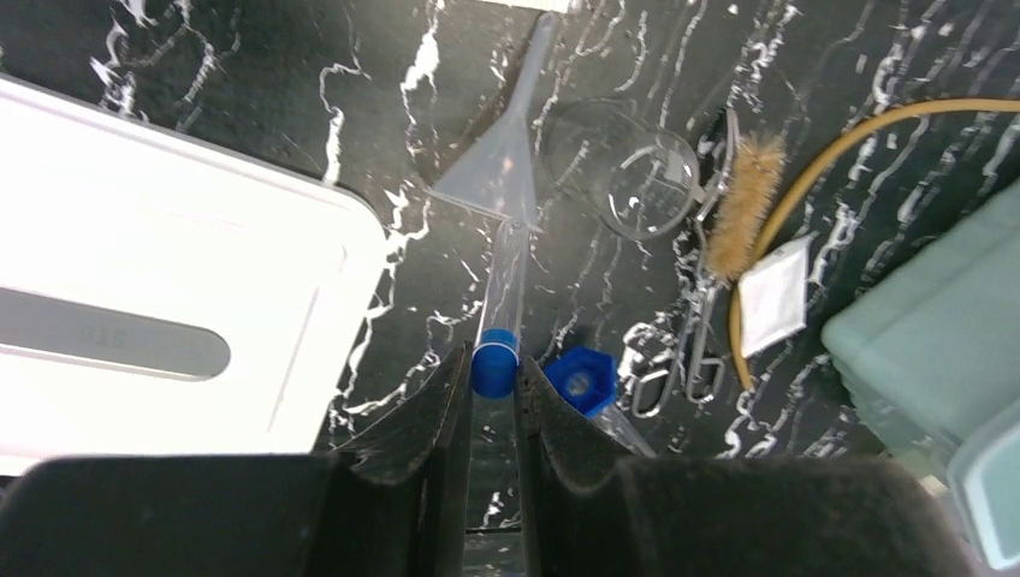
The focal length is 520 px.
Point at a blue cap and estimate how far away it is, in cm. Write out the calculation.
Location: (493, 363)
Edges: (494, 329), (494, 398)
Apparent size = 398 - 329 = 69 px
True size: about 1.8 cm
Distance = focal length * true size / apparent size = 520 * 1.8 / 69 = 13.6 cm
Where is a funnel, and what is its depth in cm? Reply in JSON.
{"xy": [486, 183], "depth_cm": 28.7}
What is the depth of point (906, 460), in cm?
43.1
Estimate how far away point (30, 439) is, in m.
0.274
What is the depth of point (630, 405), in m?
0.411
